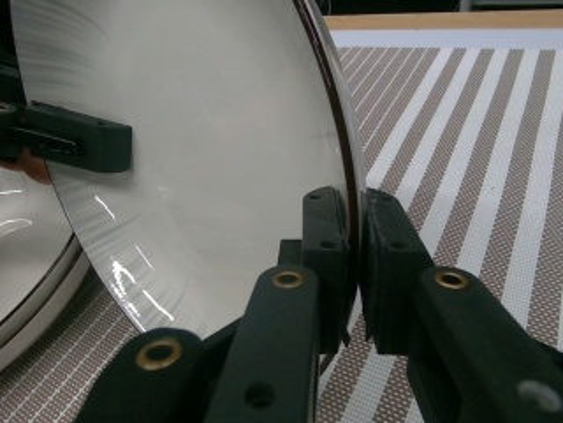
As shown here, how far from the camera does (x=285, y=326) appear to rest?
2.33 inches

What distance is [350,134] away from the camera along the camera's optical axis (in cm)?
8.3

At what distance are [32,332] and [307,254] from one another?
0.178 m

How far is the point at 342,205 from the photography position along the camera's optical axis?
98mm

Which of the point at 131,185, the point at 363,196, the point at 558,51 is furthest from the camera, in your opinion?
the point at 558,51

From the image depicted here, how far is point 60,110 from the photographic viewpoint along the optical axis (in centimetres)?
17.7

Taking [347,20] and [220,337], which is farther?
[347,20]

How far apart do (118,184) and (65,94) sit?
0.046 m

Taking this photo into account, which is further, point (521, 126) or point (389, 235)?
point (521, 126)

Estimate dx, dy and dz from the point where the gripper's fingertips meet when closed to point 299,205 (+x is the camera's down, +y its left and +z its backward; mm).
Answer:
(-9, 13, -18)

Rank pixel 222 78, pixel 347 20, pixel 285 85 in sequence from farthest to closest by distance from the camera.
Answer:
pixel 347 20, pixel 222 78, pixel 285 85

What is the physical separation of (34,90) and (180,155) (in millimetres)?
75

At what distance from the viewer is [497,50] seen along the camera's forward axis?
0.300 metres

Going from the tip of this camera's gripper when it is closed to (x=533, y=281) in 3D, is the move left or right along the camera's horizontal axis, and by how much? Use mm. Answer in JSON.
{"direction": "right", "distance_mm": 93}

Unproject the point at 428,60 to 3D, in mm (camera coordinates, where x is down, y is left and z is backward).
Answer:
(-129, -126, -316)

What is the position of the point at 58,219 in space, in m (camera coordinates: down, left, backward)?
(0.006, 0.154, -0.279)

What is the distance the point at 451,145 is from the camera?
235mm

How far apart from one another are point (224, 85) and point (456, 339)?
0.372ft

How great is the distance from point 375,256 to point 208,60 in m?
0.096

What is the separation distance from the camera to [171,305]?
0.602 ft

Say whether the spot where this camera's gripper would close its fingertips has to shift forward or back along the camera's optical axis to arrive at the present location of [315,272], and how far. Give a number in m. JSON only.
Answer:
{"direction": "back", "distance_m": 0.035}

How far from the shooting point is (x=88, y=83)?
0.591 feet

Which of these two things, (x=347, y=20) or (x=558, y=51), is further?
(x=347, y=20)

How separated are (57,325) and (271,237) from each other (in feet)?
0.508

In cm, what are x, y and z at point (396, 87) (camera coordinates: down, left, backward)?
(-10.0, -9.3, -30.0)

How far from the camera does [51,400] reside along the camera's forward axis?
0.630ft

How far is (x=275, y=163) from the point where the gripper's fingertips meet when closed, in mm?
38
